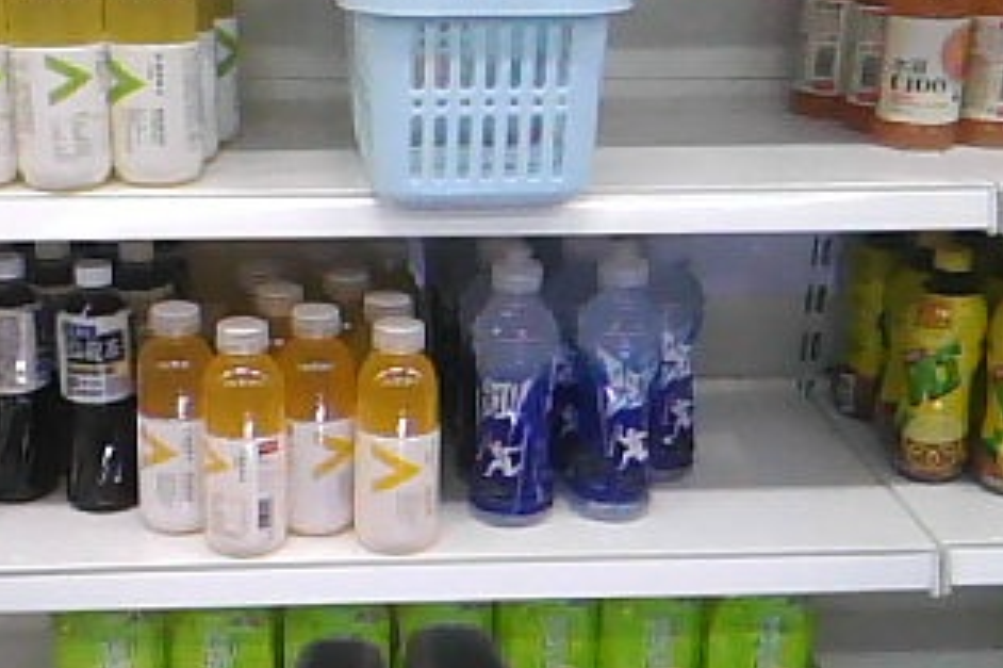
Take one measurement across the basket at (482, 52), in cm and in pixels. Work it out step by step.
Physical span ~ 15.6 cm
Endpoints: (349, 52), (602, 52)
Apparent span = 602 - 349 = 253 px
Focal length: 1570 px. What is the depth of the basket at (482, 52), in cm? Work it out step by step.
Depth = focal length * physical span / apparent span = 1570 * 15.6 / 253 = 96.8 cm
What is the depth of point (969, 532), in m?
1.206
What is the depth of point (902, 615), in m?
1.528
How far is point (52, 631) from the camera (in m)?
1.352
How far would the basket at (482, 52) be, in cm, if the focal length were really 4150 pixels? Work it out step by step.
Depth = focal length * physical span / apparent span = 4150 * 15.6 / 253 = 255.9 cm
